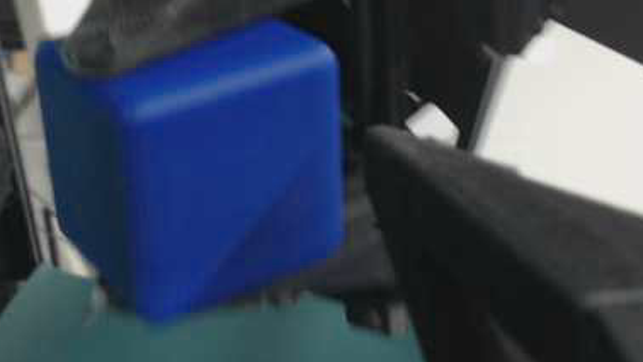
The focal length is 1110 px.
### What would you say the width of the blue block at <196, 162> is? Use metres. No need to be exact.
0.05 m

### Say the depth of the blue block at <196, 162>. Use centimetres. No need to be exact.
17 cm

